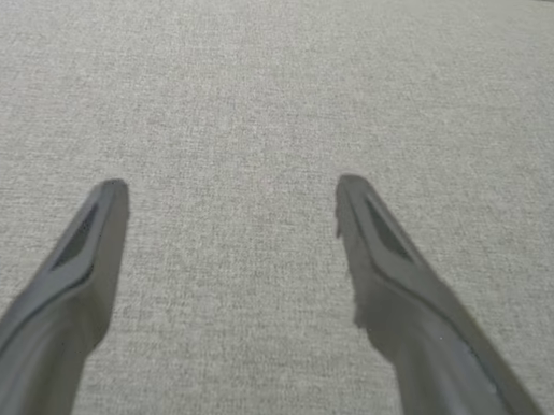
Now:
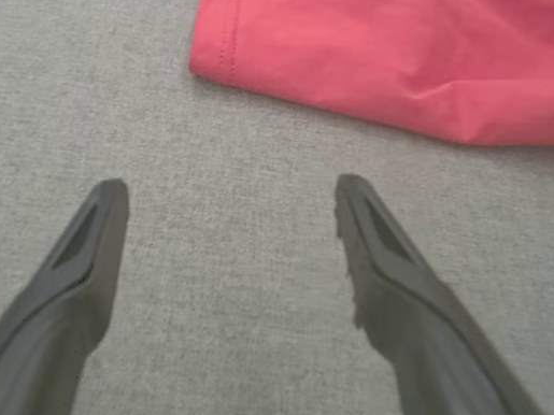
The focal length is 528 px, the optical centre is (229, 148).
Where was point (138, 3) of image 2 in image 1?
[158, 79]
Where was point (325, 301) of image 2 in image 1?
[346, 344]
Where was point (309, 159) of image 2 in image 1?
[323, 210]
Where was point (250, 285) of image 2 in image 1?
[275, 334]
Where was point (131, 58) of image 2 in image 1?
[155, 131]
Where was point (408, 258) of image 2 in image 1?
on the gripper
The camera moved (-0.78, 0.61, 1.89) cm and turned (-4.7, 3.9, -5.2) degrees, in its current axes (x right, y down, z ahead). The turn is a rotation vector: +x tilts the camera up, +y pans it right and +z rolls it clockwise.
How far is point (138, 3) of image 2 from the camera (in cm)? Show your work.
In image 1: (158, 79)
Lens distortion: small
With the camera's turn undone = (158, 79) rotated by (4.7, -3.9, 5.2) degrees = (128, 25)
Shift in y = 25 − 3 = 22 px
Pixels from centre = 25 − 148 = -123 px
Depth = (focal length × move down − pixels from centre × move ahead) / shift = (528 × 0.61 − (-123) × 1.89) / 22 = (322.08 − (-232.47)) / 22 = 554.55 / 22 = 25.2 cm
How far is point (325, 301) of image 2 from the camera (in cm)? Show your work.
In image 1: (346, 344)
Lens distortion: small
With the camera's turn undone = (346, 344) rotated by (4.7, -3.9, 5.2) degrees = (291, 302)
Shift in x = 291 − 325 = -34 px
Pixels from centre = 291 − 229 = 62 px
Depth = (focal length × move right − pixels from centre × move ahead) / shift = (528 × (-0.78) − 62 × 1.89) / (-34) = (-411.84 − 117.18) / (-34) = -529.02 / (-34) = 15.6 cm
